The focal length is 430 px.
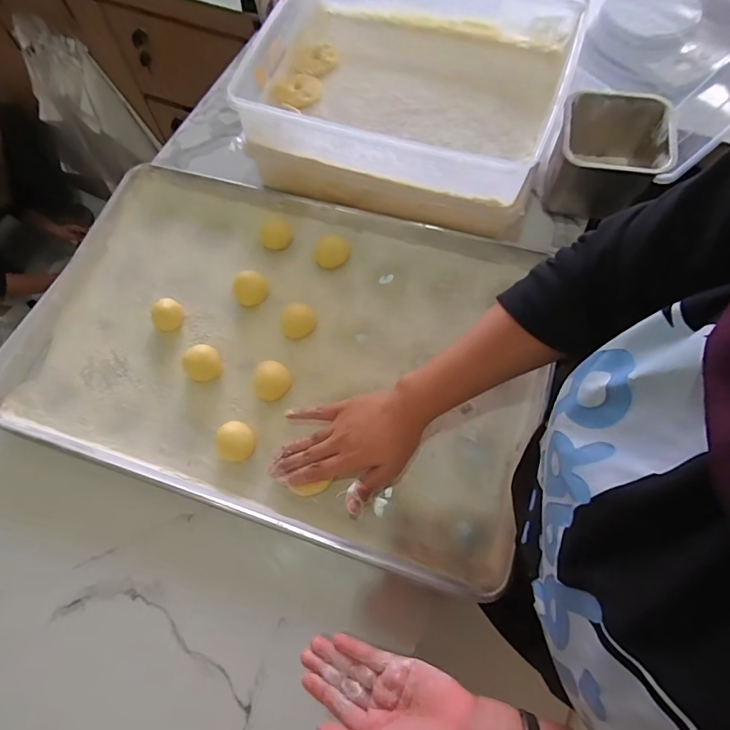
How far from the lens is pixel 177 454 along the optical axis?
1.521 ft

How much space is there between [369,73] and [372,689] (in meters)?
0.686

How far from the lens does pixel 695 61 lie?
2.131ft

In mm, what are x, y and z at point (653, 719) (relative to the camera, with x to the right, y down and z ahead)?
(120, 148, 181)

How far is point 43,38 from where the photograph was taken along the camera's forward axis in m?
0.982

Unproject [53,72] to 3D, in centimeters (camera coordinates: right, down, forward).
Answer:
(-73.2, -68.3, 100.5)

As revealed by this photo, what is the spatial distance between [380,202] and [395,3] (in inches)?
11.16

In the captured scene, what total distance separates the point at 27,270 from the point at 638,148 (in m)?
1.589

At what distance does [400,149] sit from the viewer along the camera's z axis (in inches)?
18.95

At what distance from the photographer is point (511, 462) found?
46.5 cm

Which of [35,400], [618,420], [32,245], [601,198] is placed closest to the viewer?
[618,420]

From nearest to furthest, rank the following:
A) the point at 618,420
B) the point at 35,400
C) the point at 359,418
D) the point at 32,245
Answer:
the point at 618,420
the point at 359,418
the point at 35,400
the point at 32,245

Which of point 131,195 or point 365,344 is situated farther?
point 131,195

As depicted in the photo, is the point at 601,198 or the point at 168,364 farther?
the point at 601,198

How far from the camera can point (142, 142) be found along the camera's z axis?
111.7 cm

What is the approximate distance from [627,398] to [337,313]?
13.72 inches

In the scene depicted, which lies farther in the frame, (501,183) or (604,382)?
(501,183)

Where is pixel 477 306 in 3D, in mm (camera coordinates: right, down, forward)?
(133, -69, 539)

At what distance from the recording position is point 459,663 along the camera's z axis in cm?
53.3

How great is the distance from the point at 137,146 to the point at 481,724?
4.382ft

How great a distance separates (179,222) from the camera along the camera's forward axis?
59.0 cm

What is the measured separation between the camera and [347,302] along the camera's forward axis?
54.0cm

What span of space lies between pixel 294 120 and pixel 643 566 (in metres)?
0.508
